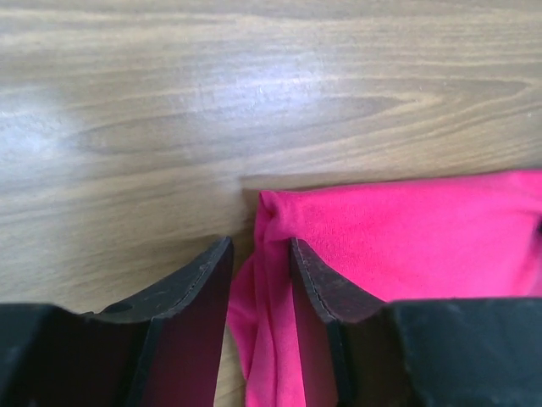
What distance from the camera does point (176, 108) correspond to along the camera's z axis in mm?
127

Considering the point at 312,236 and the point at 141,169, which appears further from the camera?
the point at 312,236

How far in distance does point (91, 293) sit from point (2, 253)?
0.033m

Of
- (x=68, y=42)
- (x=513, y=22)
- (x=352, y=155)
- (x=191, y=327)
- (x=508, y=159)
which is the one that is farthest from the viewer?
(x=508, y=159)

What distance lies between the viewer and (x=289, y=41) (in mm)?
138

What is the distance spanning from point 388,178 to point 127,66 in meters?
0.132

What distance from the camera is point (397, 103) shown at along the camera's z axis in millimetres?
167

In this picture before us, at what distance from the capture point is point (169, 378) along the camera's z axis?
0.223ft

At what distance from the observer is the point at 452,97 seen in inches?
7.14

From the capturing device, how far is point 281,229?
0.465 feet

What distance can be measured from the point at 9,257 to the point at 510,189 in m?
0.249

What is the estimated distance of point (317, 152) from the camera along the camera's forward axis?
0.510 ft

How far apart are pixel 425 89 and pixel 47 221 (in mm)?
183

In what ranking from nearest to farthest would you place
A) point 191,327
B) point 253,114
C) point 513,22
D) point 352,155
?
point 191,327 → point 253,114 → point 352,155 → point 513,22

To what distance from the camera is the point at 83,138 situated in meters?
0.117

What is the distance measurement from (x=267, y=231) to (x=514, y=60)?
0.598 feet

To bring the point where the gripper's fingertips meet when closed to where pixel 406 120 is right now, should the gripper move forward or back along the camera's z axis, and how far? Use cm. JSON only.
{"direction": "forward", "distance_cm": 2.3}

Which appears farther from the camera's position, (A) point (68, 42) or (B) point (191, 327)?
(A) point (68, 42)

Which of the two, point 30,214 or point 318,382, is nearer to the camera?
point 318,382

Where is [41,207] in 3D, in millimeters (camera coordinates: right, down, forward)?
(-83, 0, 117)

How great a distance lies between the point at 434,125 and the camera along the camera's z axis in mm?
181

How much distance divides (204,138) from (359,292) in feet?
0.281

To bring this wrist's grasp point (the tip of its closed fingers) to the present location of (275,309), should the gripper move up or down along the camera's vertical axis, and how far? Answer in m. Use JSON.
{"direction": "down", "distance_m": 0.028}

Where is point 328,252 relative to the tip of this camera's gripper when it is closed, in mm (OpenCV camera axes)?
(32, 4, 6)

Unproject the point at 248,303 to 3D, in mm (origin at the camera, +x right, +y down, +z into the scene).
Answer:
(-11, 43, 150)

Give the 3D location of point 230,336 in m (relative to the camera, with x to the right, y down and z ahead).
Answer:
(-0.021, 0.061, 0.159)

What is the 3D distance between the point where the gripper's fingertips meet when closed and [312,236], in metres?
0.024
